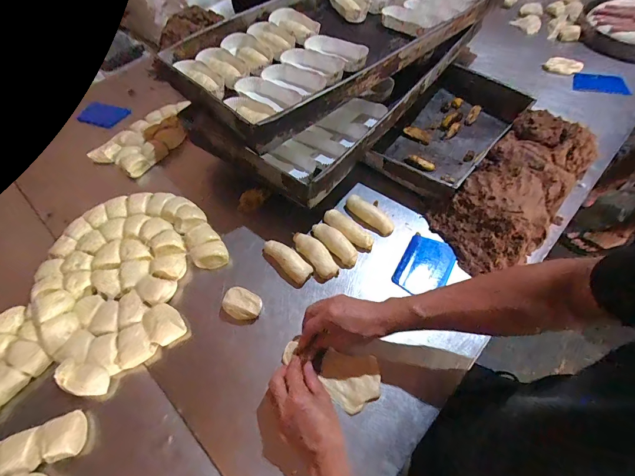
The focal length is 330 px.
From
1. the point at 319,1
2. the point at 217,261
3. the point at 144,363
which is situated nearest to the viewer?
the point at 144,363

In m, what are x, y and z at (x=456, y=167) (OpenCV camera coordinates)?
(0.298, -0.153, 0.708)

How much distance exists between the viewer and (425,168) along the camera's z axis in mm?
712

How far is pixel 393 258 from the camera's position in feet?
1.973

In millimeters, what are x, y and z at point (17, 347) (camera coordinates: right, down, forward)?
(-474, 172, 520)

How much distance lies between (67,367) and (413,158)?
2.383 feet

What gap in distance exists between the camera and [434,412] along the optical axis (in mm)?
464

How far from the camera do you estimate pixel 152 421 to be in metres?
0.483

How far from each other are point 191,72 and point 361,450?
2.540ft

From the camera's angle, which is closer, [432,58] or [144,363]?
[144,363]

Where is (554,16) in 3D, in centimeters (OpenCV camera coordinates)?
(74.7, -69.8, 104.0)

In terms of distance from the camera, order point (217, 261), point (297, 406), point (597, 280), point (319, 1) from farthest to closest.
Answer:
point (319, 1), point (217, 261), point (297, 406), point (597, 280)

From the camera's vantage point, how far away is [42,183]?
2.476ft

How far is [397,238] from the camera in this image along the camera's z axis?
62.3cm

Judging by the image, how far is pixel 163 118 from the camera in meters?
0.857

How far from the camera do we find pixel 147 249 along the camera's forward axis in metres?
0.611

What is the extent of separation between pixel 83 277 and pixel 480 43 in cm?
117.9

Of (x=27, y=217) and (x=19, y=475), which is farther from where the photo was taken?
(x=27, y=217)

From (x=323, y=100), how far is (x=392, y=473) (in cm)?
58.6

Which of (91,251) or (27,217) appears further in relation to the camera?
(27,217)

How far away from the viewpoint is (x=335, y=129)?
2.313 feet

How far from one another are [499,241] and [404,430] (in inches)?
13.46

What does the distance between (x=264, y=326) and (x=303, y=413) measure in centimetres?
18.2
